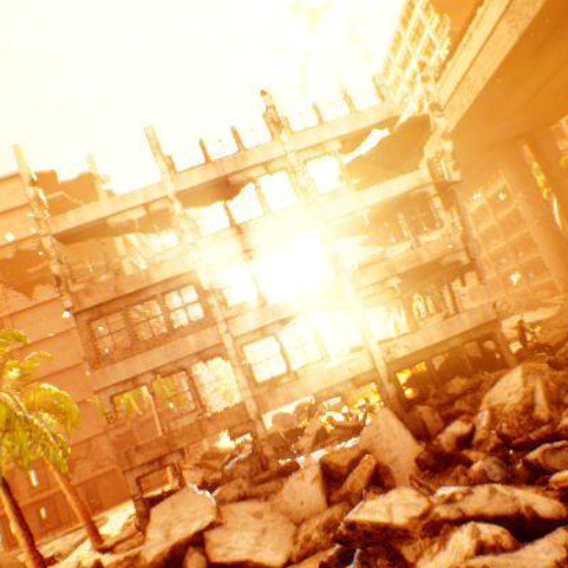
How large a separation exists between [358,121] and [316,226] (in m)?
4.97

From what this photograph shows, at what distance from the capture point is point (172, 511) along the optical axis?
13.8 meters

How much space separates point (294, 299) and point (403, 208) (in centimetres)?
746

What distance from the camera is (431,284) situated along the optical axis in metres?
17.3

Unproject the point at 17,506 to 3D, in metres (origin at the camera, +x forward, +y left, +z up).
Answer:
(11.27, 6.74, -5.65)

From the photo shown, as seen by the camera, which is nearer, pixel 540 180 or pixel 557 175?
pixel 557 175

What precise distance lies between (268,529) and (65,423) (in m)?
18.4

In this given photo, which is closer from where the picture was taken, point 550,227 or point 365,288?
point 365,288

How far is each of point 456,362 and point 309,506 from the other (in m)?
9.73

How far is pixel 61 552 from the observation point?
23489mm

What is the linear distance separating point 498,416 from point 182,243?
40.7 ft

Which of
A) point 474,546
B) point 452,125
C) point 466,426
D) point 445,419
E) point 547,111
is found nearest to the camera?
point 474,546

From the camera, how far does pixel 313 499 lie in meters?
13.0

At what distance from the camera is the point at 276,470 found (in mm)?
15570

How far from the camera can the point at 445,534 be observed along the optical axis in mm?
6150

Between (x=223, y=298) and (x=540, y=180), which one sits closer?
(x=223, y=298)

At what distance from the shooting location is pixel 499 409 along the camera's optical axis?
485 inches

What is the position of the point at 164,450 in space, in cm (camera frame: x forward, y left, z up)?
(1570, 423, -594)

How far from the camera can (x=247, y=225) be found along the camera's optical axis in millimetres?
17626

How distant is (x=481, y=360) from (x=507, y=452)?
9.23 metres

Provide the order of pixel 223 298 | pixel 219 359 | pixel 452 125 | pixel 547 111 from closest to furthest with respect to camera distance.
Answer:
1. pixel 223 298
2. pixel 452 125
3. pixel 547 111
4. pixel 219 359

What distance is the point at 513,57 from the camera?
2438cm

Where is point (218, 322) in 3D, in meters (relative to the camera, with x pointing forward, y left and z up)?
(16.66, 2.44, -1.45)
